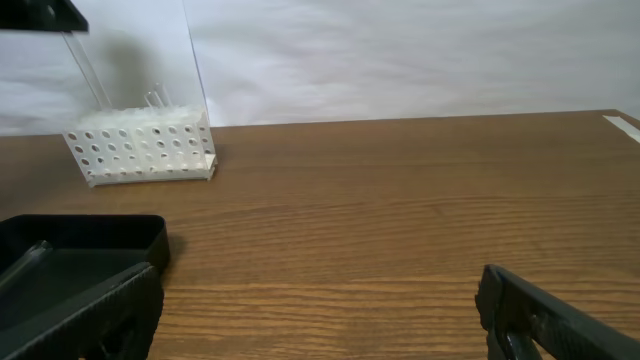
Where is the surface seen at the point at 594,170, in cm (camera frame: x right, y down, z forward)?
(37.7, -1.7, 44.3)

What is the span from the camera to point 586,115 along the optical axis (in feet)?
1.956

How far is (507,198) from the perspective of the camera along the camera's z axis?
0.401 meters

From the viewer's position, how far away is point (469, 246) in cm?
33.7

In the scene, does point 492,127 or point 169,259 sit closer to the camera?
point 169,259

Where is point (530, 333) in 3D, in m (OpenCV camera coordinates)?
(0.048, 0.034, 0.074)

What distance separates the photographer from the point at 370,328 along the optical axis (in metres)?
0.266

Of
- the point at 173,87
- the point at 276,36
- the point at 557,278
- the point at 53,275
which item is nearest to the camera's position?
the point at 557,278

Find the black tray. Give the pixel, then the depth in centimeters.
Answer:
[100, 222], 34.3 centimeters

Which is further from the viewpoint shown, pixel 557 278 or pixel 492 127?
pixel 492 127

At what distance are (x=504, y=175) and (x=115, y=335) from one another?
1.562ft

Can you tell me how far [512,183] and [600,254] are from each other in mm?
130

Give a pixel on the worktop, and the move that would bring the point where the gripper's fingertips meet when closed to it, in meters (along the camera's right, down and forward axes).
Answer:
(401, 220), offset (0.095, 0.013, 0.277)

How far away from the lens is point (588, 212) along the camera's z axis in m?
0.373

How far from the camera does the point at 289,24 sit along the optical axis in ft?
1.760

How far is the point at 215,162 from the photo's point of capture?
49.3 cm

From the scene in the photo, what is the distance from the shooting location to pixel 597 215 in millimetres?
368

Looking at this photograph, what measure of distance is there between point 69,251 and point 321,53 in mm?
455

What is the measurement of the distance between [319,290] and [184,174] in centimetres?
28.1
